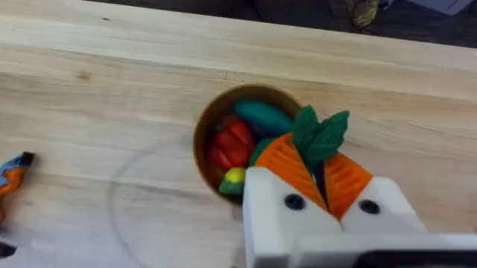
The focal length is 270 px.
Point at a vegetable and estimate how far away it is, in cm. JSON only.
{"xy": [261, 115], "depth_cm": 32.0}
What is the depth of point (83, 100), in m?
0.405
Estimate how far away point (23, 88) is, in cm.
40.7
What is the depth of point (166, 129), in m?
0.398
